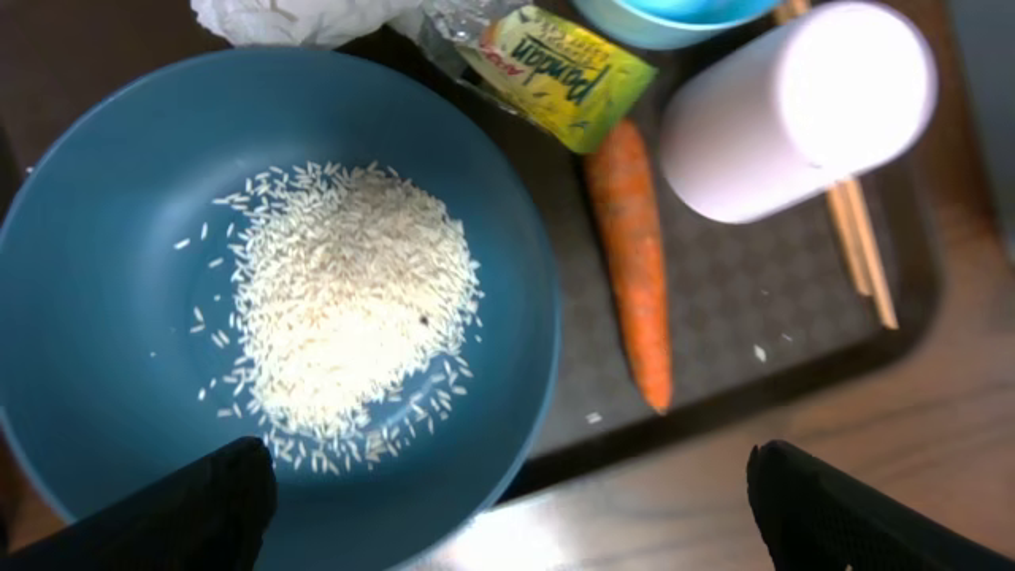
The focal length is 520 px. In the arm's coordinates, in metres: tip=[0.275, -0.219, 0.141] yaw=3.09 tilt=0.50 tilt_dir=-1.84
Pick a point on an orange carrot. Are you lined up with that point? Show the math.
Orange carrot: at (619, 172)
Going straight down, the gripper lands at: (473, 371)
Gap right in the picture: about 0.061 m
Gap up in the picture: about 0.087 m
Picture right, in the arm's axes = (cos(yaw), sin(yaw)) = (cos(3.09), sin(3.09)) = (-0.999, 0.052)
Picture up, in the arm's axes = (-sin(yaw), cos(yaw)) = (-0.052, -0.999)
Move = gap right * picture right + gap up * picture up = 0.061 * (-0.999, 0.052) + 0.087 * (-0.052, -0.999) = (-0.065, -0.084) m
Goal = tip + move = (0.275, -0.219) + (-0.065, -0.084) = (0.210, -0.303) m
Length of the move = sqrt((-0.065)^2 + (-0.084)^2) = 0.106 m
Lined up (within 0.02 m)? 0.106 >= 0.02, so no
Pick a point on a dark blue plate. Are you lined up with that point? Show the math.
Dark blue plate: at (238, 111)
Going straight down, the gripper lands at: (473, 371)
Gap right in the picture: about -0.098 m
Gap up in the picture: about 0.106 m
Picture right, in the arm's axes = (cos(yaw), sin(yaw)) = (cos(3.09), sin(3.09)) = (-0.999, 0.052)
Picture up, in the arm's axes = (-sin(yaw), cos(yaw)) = (-0.052, -0.999)
Move = gap right * picture right + gap up * picture up = -0.098 * (-0.999, 0.052) + 0.106 * (-0.052, -0.999) = (0.092, -0.111) m
Goal = tip + move = (0.275, -0.219) + (0.092, -0.111) = (0.367, -0.330) m
Length of the move = sqrt(0.092^2 + (-0.111)^2) = 0.144 m
Lined up (within 0.02 m)? 0.144 >= 0.02, so no
